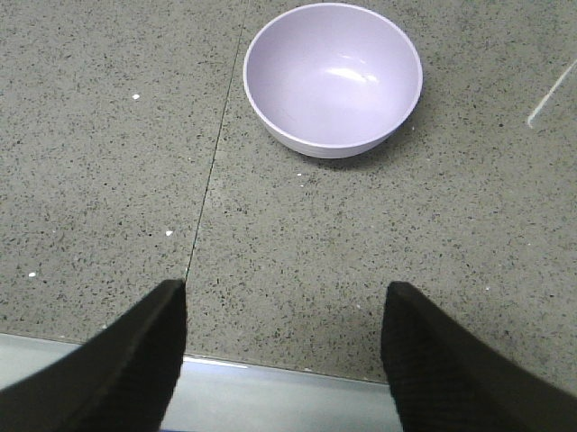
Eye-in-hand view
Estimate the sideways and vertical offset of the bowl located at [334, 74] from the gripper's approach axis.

To line the gripper up with the bowl located at [334, 74] in its own frame, it should move 4 centimeters to the right and 4 centimeters up.

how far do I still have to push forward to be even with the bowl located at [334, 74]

Ignoring sideways offset, the bowl located at [334, 74] is ahead of the fingertips along the gripper's axis by 29 centimeters.

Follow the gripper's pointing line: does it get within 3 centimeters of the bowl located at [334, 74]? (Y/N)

N.

